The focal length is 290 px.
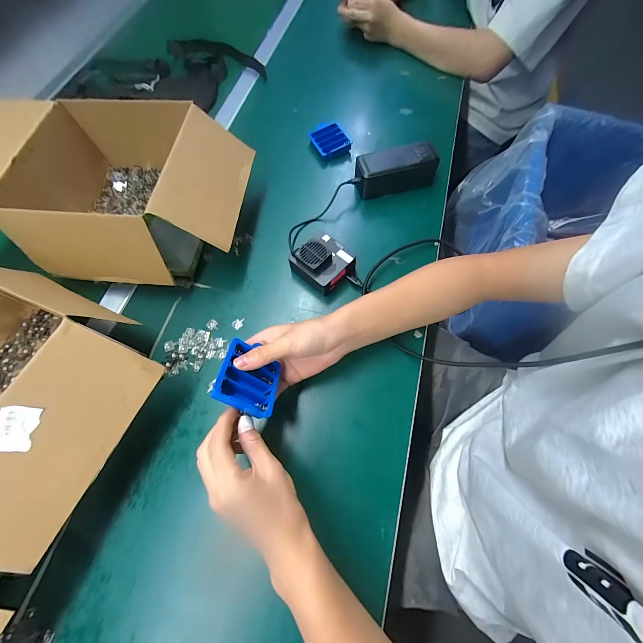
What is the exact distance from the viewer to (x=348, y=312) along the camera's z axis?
347 millimetres

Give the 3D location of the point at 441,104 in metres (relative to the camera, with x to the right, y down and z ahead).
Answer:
(0.255, -0.460, 0.617)

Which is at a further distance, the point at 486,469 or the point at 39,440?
the point at 486,469

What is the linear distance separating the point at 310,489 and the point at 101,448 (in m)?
0.221

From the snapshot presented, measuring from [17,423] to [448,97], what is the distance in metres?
0.868

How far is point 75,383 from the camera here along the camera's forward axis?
292mm

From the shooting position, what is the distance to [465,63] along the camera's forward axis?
0.604 metres

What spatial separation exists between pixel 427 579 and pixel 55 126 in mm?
838

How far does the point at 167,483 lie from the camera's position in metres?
0.353

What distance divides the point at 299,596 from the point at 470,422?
33.1 centimetres

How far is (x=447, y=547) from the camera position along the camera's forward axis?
39.7 cm

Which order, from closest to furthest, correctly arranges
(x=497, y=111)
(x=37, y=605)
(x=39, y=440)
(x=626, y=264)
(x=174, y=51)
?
(x=626, y=264)
(x=39, y=440)
(x=37, y=605)
(x=174, y=51)
(x=497, y=111)

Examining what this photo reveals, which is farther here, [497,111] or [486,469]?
[497,111]

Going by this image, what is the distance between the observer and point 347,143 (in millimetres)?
540

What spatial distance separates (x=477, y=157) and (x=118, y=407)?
1.045 meters

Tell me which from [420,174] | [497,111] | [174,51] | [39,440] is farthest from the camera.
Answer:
[497,111]

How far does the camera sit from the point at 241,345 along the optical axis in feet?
1.049

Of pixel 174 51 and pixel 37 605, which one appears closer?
pixel 37 605

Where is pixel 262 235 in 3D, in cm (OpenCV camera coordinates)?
(-9.9, -14.6, 49.4)

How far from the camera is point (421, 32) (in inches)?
24.70

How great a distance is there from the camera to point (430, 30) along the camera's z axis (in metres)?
0.622

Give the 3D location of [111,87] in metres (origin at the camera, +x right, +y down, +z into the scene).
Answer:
(-0.520, -0.579, 0.722)

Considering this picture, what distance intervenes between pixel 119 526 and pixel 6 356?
0.983 feet
